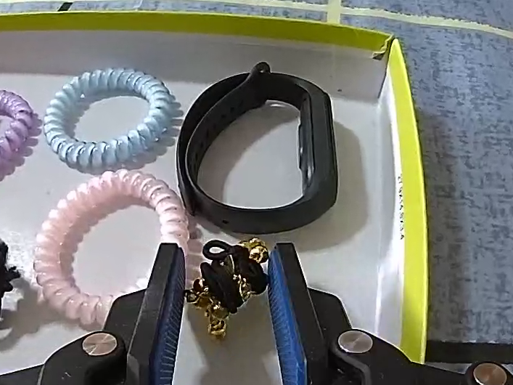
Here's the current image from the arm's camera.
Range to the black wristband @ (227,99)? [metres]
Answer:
Roughly 0.162 m
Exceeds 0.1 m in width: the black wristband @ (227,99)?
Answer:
No
